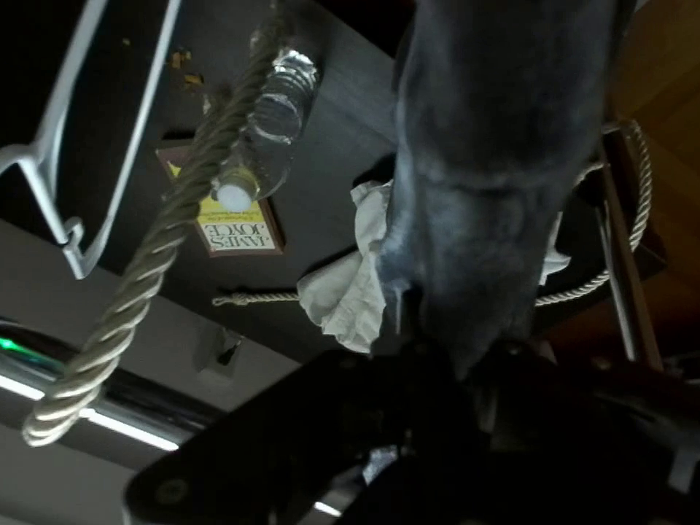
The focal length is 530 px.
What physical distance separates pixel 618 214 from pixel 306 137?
0.34m

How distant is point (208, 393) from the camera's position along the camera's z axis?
45.73 inches

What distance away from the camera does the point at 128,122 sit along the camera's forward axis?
0.63 meters

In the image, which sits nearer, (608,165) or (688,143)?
(608,165)

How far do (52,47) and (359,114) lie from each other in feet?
1.15

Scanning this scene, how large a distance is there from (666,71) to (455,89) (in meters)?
0.97

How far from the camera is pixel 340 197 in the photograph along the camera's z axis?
0.65 m

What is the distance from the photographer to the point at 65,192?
739 millimetres

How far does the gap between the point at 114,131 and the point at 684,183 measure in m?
1.03

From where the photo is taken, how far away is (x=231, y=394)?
1.19 metres

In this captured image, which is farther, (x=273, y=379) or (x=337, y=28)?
(x=273, y=379)

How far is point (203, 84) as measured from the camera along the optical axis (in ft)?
1.89

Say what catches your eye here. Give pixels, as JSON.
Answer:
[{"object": "clear bottle", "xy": [278, 109]}]

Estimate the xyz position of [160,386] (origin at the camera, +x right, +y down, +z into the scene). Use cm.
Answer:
(-7.3, 4.8, 20.5)

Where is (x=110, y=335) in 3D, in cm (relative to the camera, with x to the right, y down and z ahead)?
(-8.3, 2.5, 18.4)

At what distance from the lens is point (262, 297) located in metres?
0.81

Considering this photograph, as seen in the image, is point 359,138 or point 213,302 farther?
point 213,302

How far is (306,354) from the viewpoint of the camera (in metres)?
0.93
